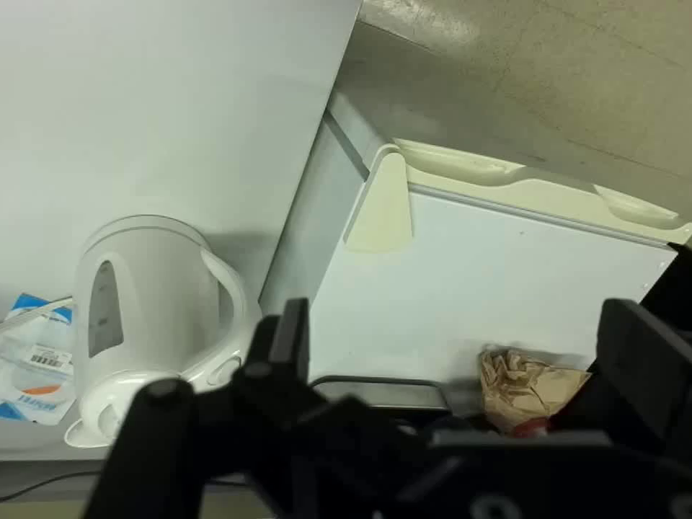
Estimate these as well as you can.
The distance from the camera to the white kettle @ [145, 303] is 53cm.
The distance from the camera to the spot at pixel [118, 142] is 58cm.
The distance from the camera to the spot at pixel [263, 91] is 59cm.
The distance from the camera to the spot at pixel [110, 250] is 59cm.
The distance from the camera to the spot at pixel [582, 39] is 154cm.
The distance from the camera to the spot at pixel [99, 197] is 61cm.
